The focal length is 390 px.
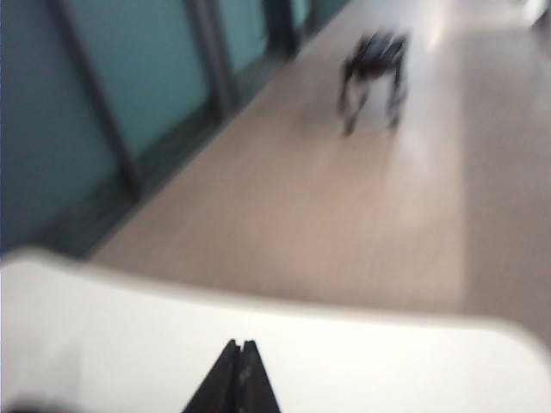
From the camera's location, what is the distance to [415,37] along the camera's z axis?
149.37 inches

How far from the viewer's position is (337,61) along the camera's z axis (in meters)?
3.519

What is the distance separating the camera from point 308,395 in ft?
1.212

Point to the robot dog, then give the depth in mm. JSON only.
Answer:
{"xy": [376, 68], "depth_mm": 2228}

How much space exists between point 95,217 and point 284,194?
0.901m

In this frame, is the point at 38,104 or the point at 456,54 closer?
the point at 38,104

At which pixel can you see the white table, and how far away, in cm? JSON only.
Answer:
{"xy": [362, 362], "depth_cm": 38.9}

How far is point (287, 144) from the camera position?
2388mm

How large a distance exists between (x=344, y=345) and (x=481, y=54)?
342.7 cm

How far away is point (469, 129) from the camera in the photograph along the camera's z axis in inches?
87.44

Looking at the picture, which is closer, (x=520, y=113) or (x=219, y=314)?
(x=219, y=314)

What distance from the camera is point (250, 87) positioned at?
316.2 centimetres

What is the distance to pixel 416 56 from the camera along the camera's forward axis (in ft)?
10.933

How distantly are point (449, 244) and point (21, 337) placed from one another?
142.5 centimetres

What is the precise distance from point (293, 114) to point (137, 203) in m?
1.238

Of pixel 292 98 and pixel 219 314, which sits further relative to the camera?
pixel 292 98

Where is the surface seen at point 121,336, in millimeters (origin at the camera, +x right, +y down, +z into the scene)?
(-181, 150, 449)

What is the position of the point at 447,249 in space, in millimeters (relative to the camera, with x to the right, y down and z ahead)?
(636, 171, 1498)

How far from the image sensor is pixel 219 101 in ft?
8.846
